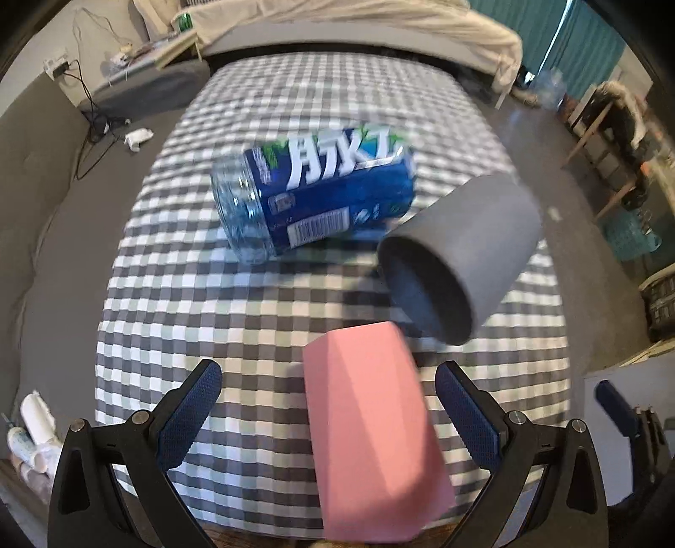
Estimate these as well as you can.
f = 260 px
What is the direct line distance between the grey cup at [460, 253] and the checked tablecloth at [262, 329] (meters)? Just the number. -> 0.119
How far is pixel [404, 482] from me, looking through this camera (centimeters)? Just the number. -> 7.7
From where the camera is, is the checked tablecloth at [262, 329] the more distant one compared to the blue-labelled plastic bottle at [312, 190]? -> yes
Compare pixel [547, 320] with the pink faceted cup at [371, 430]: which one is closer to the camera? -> pink faceted cup at [371, 430]
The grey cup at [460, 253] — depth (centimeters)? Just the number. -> 9.8
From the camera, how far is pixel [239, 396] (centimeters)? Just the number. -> 14.0
